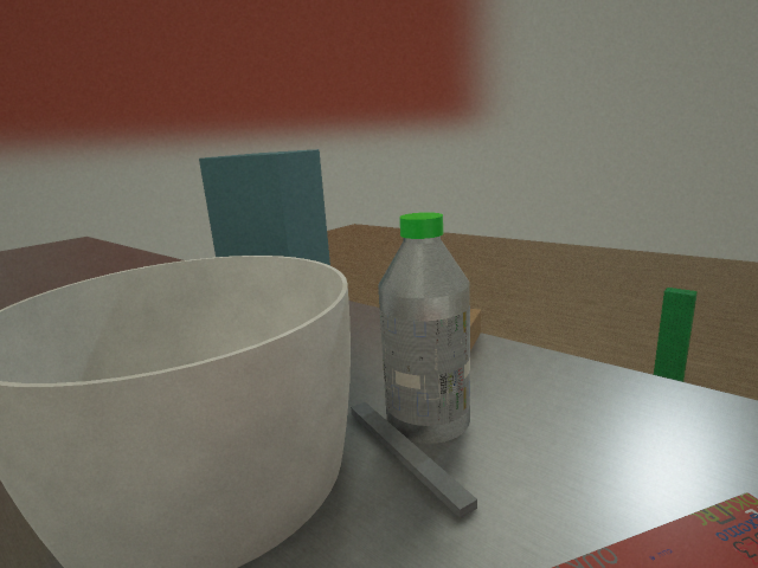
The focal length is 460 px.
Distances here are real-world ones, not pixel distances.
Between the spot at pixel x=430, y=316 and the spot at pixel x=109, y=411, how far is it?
Around 7.4 inches.

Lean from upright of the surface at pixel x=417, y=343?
Around 0 deg.

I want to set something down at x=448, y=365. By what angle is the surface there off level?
Around 90 deg.

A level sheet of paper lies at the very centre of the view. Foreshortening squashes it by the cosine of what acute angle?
Around 73 deg.

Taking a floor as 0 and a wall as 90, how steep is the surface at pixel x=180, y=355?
Around 82 deg.

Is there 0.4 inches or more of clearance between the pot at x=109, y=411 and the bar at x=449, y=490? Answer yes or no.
Yes.

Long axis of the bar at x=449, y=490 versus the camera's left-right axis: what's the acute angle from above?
Around 58 deg.

